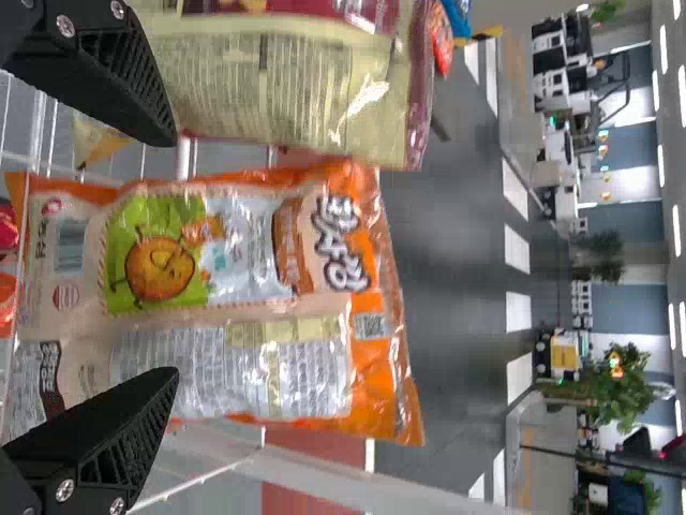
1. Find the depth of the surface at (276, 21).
22.6 centimetres.
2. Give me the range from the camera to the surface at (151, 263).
21.1 centimetres.
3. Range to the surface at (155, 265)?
21.1 centimetres.
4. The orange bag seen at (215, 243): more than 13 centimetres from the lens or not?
Yes.
